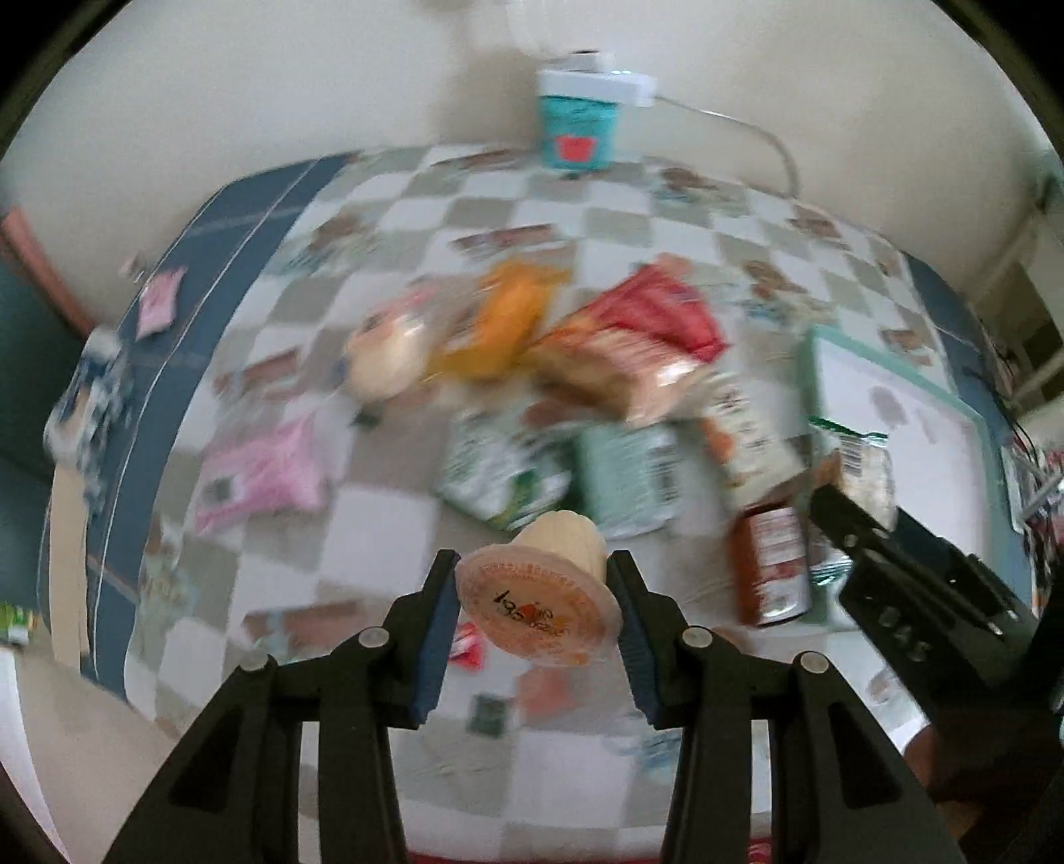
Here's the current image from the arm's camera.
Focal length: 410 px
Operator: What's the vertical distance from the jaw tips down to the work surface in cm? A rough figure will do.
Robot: The tips are 9 centimeters up.
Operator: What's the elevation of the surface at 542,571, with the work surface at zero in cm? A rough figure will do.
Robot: It's 13 centimeters up.
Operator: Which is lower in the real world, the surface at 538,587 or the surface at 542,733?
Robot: It's the surface at 542,733.
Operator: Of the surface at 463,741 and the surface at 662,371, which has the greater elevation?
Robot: The surface at 662,371 is higher.
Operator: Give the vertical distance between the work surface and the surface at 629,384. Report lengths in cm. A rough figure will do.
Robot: Its height is 4 centimeters.
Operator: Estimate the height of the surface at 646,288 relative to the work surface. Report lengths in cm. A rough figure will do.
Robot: It's 4 centimeters up.
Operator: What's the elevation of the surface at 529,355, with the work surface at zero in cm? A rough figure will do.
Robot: It's 2 centimeters up.
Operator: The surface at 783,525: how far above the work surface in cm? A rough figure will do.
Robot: Its height is 2 centimeters.
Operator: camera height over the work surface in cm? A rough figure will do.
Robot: The camera is at 23 centimeters.
